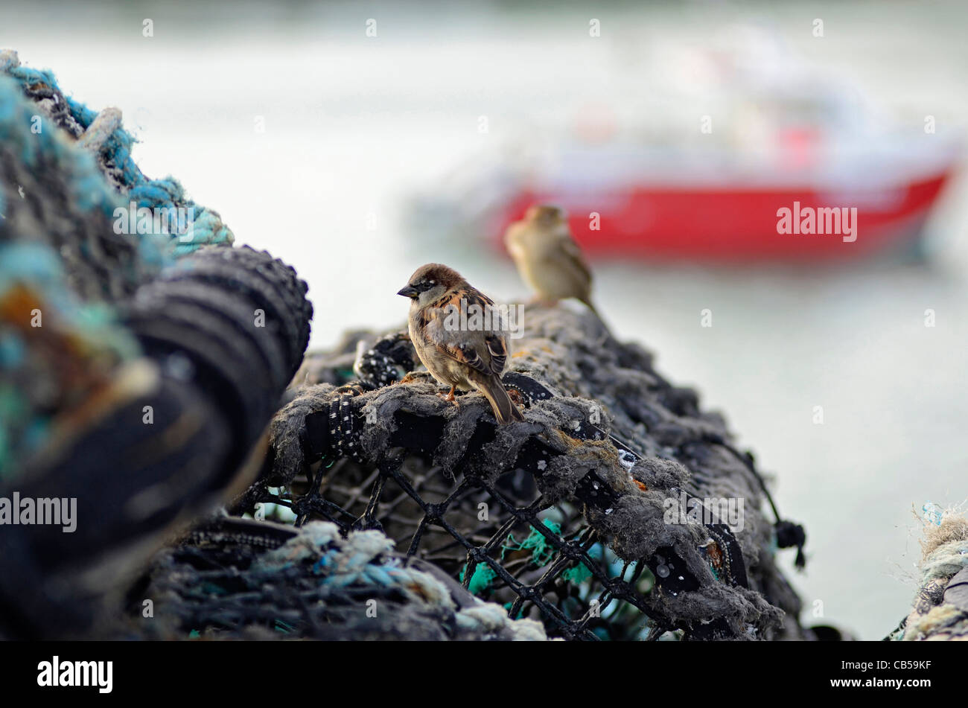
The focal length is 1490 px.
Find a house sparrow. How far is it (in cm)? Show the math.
Pixel: (459, 335)
Edges: (420, 267), (509, 420)
Span in pixels = sqrt((509 - 420)^2 + (420 - 267)^2) = 177 px
Real span: about 13.5 cm
Depth = focal length * real span / span in pixels = 1490 * 13.5 / 177 = 113.6 cm
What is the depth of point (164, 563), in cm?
91.0
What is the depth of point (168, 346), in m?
0.790
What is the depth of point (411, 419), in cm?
101.1
